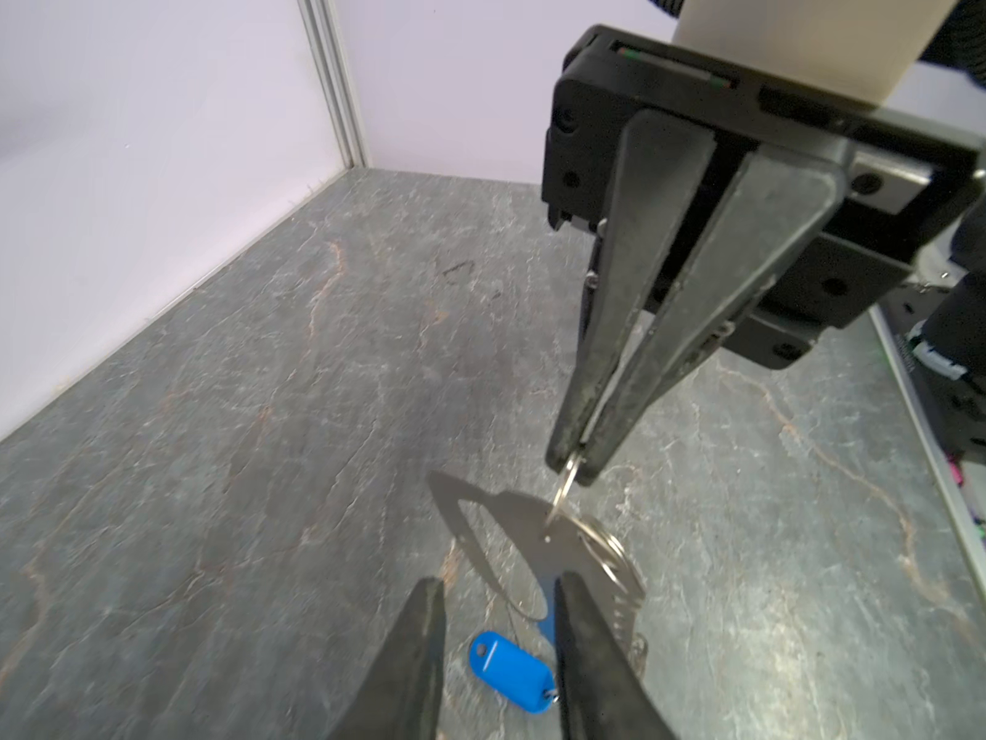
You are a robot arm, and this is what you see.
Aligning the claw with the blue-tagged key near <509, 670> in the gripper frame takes 1.2 centimeters to the right and 15.0 centimeters down.
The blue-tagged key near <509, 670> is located 16.6 centimeters from the end effector's fingertips.
